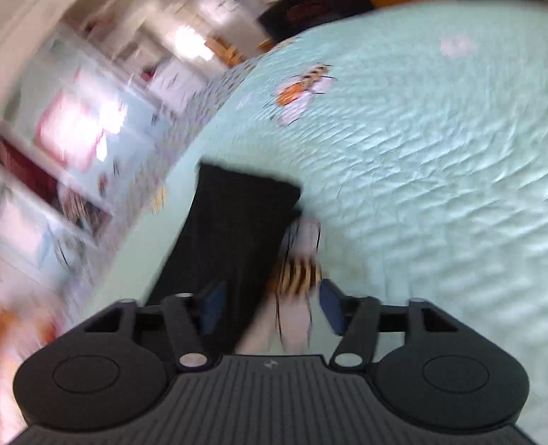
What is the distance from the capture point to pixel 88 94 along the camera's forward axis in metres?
1.565

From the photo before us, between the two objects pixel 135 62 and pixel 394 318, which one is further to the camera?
pixel 135 62

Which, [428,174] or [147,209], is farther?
[147,209]

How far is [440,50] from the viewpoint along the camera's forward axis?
0.712 ft

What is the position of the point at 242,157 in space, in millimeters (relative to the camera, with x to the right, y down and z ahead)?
(-49, -101, 395)

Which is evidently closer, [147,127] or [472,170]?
[472,170]

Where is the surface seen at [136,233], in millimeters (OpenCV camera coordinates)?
(-344, 27, 595)

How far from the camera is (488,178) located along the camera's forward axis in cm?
12.8

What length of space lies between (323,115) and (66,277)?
2719mm

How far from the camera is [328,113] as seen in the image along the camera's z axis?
0.982ft

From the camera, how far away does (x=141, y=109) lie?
6.088 feet

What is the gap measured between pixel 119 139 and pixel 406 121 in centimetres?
224.2

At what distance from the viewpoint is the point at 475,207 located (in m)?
0.127

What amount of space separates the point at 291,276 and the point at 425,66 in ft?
0.887

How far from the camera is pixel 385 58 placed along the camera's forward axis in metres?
0.283

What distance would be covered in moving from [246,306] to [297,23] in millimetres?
1571

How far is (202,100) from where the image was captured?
1.071 m
